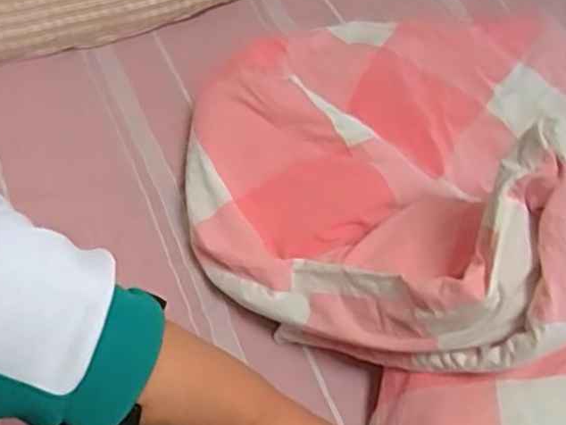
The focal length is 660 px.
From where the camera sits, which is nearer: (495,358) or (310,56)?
(495,358)

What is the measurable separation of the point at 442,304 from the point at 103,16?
29.27 inches

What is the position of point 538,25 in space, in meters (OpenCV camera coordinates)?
(0.442, -0.328, 1.193)

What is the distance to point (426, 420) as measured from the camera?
760 millimetres

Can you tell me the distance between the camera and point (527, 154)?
649 mm

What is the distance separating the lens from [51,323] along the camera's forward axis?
317 millimetres

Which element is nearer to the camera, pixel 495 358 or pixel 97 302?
pixel 97 302

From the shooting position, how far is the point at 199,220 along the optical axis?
89.0cm

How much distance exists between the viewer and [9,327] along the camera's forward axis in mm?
308

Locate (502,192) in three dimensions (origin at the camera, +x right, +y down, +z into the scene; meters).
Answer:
(0.203, -0.020, 0.648)

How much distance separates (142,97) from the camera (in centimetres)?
109.0

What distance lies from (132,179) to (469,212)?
49.1 cm

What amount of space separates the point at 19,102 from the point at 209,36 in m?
0.347

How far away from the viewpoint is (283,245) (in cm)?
87.9

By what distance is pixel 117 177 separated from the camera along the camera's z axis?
1.004m

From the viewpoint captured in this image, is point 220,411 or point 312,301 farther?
point 312,301

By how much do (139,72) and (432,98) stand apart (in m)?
0.479

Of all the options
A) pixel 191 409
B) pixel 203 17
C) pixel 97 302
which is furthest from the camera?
pixel 203 17

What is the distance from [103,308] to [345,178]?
0.611 metres

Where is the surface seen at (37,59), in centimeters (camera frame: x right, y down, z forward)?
(-41.2, -25.7, 105.6)

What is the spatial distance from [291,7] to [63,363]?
1.014m

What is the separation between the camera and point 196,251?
0.888 meters

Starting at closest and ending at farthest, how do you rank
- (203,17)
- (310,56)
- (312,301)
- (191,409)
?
(191,409)
(312,301)
(310,56)
(203,17)
